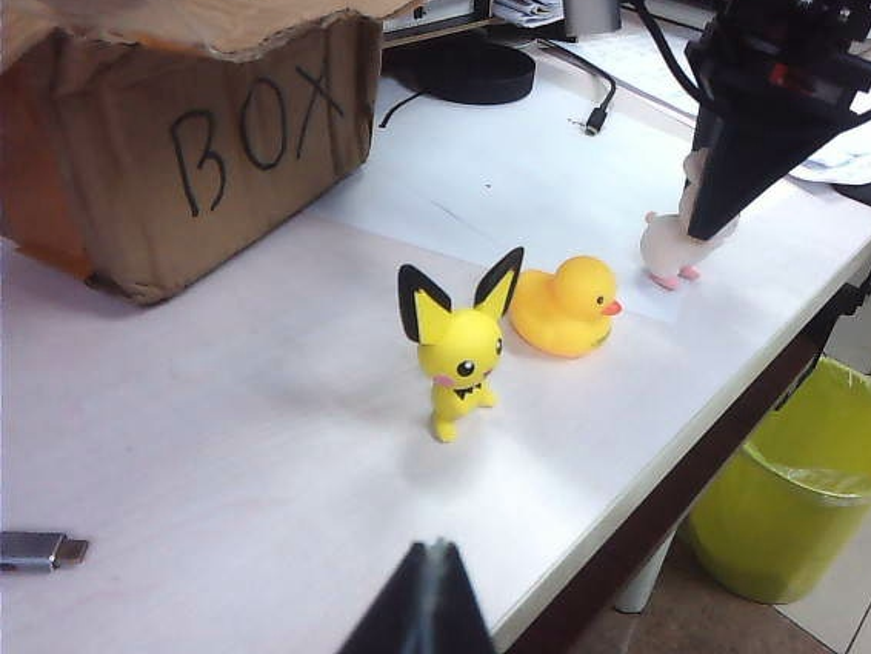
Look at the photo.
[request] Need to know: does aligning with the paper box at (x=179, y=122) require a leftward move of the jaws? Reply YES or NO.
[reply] YES
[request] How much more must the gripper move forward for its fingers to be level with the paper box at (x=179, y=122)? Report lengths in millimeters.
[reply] 212 mm
